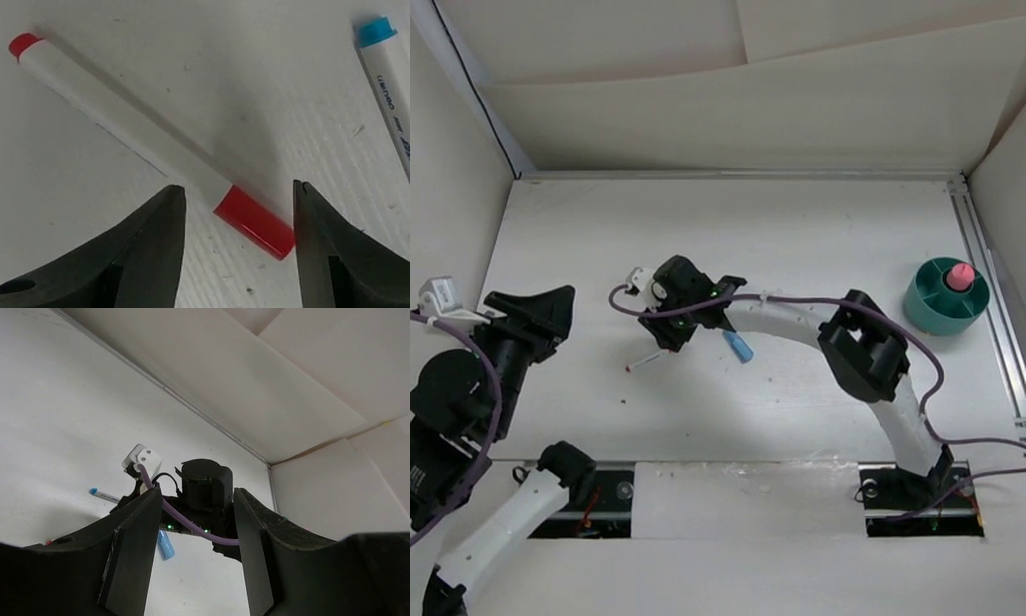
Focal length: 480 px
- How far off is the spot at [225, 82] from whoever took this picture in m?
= 0.169
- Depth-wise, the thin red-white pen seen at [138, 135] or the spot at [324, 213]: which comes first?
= spot at [324, 213]
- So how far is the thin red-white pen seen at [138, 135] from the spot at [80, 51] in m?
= 0.037
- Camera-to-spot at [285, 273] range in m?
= 0.180
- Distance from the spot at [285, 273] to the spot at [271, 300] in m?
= 0.012
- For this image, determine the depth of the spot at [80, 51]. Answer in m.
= 0.177
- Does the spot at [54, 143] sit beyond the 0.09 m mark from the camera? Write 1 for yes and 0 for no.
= 1
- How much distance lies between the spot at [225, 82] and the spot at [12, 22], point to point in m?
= 0.081
